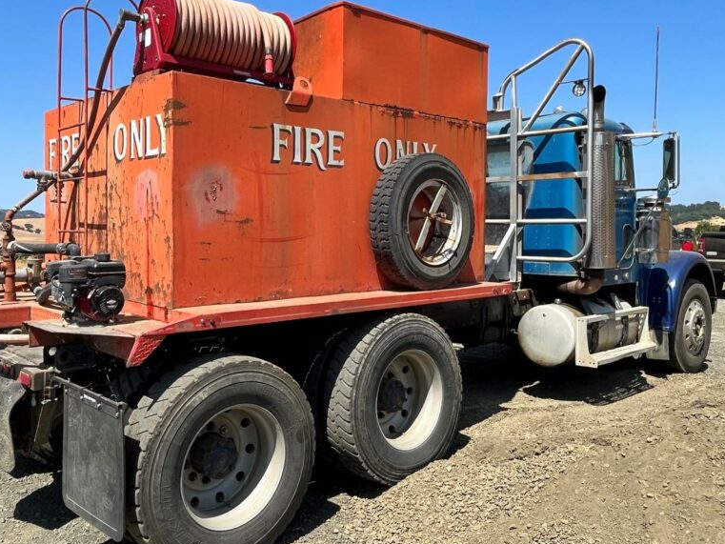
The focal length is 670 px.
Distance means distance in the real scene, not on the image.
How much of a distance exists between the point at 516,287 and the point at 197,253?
354 centimetres

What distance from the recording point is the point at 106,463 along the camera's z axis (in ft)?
10.7

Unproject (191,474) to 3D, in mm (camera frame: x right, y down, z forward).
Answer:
(-944, 1114, 3669)

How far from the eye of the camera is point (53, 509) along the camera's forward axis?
4216mm

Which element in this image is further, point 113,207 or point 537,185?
point 537,185

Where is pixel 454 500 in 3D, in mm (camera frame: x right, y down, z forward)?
(556, 1385, 4145)

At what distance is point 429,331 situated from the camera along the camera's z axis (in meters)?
4.81

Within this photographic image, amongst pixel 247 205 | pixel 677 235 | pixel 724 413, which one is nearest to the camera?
pixel 247 205

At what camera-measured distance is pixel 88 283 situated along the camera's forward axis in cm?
353

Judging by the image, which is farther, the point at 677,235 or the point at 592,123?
the point at 677,235

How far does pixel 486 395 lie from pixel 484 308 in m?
1.31

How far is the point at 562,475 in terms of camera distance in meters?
4.42

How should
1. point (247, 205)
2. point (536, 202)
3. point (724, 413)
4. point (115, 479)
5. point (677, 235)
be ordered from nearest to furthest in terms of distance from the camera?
1. point (115, 479)
2. point (247, 205)
3. point (724, 413)
4. point (536, 202)
5. point (677, 235)

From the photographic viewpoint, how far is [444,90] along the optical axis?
18.0 ft

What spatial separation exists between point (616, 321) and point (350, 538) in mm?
4171

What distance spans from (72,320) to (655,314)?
6.60 meters

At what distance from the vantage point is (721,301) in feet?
53.9

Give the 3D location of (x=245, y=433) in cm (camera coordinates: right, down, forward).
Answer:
(-68, 93, 385)

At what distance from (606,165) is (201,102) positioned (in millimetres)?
3897

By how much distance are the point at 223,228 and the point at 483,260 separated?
275 cm

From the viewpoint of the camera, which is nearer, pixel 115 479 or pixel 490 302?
pixel 115 479

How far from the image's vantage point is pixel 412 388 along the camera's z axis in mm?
5000

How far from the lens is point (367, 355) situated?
4344 mm
